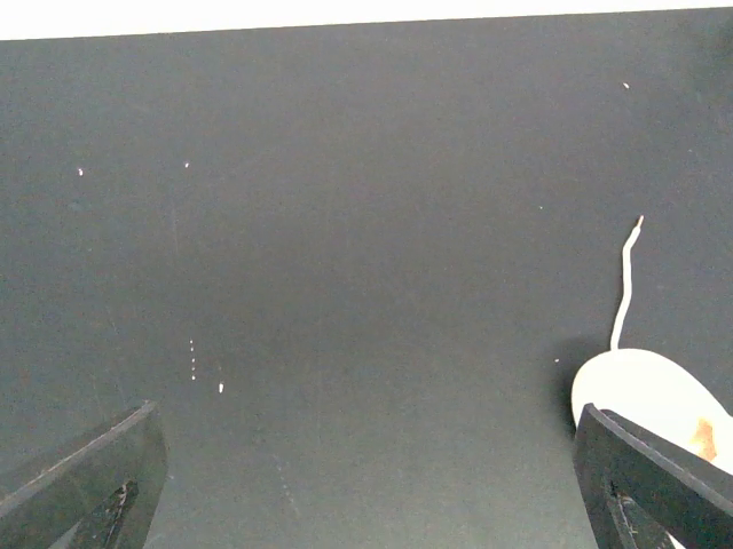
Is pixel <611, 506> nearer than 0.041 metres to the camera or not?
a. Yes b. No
b. No
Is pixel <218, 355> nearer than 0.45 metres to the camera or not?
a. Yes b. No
a. Yes
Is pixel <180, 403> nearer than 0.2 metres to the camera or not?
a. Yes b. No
b. No
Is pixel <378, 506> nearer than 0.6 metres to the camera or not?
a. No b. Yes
b. Yes
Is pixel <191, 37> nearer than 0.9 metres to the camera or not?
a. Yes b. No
a. Yes
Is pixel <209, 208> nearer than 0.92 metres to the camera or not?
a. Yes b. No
a. Yes
